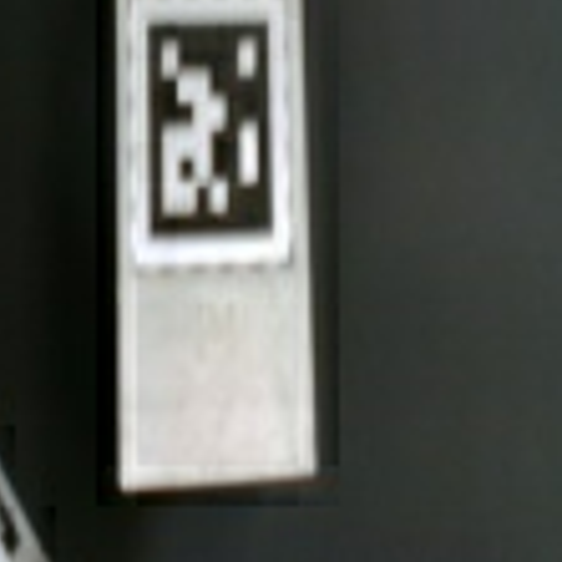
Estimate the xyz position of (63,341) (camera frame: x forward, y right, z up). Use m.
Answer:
(0.150, -0.042, -0.007)

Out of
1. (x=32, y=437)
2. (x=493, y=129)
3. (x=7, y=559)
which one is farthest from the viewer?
(x=493, y=129)

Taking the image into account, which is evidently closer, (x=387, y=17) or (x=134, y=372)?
(x=134, y=372)

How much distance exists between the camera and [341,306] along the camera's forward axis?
16.0 centimetres

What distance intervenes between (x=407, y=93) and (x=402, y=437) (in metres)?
0.04

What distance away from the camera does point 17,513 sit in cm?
14.1

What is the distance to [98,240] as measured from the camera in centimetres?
15.3

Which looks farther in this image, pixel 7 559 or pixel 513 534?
pixel 513 534

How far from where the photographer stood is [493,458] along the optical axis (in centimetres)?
16.3

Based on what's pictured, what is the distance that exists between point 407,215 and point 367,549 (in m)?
0.04

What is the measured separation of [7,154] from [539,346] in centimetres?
10.7

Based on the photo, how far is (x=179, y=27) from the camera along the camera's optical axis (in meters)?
0.13

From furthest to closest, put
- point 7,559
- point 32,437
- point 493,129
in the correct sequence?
point 493,129 → point 32,437 → point 7,559

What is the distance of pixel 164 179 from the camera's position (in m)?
0.12

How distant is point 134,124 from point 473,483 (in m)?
0.08

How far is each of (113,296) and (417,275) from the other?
0.197ft

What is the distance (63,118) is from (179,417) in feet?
0.17

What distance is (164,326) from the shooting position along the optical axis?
122 mm

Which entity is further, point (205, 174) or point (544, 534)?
point (544, 534)

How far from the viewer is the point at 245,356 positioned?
0.12m

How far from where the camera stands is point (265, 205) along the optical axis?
12.7cm

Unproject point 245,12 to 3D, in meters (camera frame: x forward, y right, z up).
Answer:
(0.129, -0.006, 0.025)

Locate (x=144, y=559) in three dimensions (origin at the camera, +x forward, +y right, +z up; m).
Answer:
(0.150, -0.026, -0.030)
